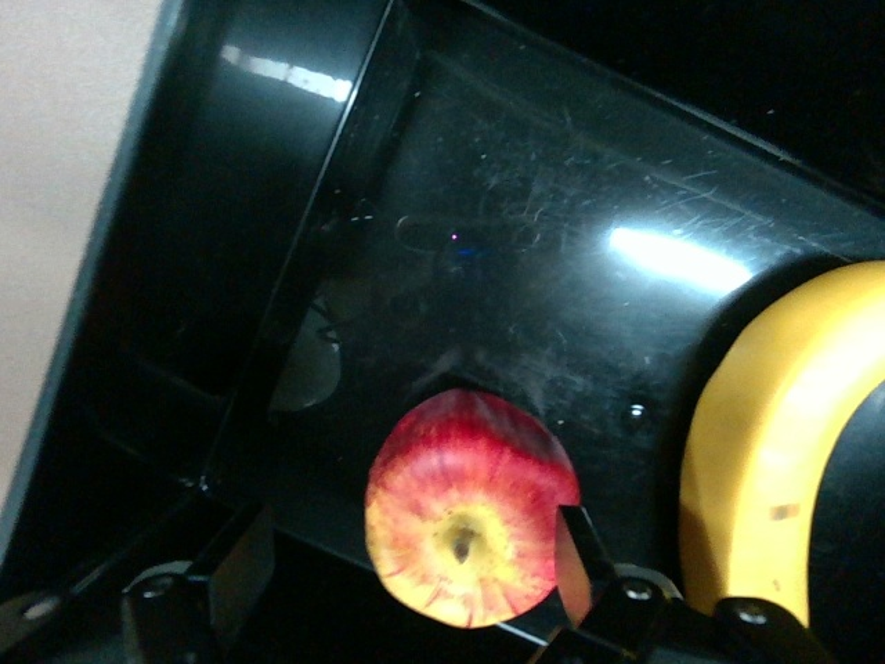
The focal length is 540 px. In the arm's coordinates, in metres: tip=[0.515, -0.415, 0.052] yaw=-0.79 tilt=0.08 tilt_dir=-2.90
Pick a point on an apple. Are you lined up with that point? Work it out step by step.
Apple: at (462, 513)
Going straight down, the gripper lands at: (413, 540)
Gap right in the image ~ 0.015 m
Gap up in the image ~ 0.014 m
Image right, in the arm's axes = (cos(yaw), sin(yaw)) = (cos(-0.79), sin(-0.79)) = (0.704, -0.710)
Image up, in the arm's axes = (-sin(yaw), cos(yaw)) = (0.710, 0.704)
Move = gap right * image right + gap up * image up = 0.015 * (0.704, -0.710) + 0.014 * (0.710, 0.704) = (0.020, -0.001) m
New position = tip + move = (0.515, -0.415) + (0.020, -0.001) = (0.535, -0.416) m
Distance to move = sqrt(0.020**2 + (-0.001)**2) = 0.02002 m
Lined up (within 0.02 m)? 0.02002 >= 0.02, so no
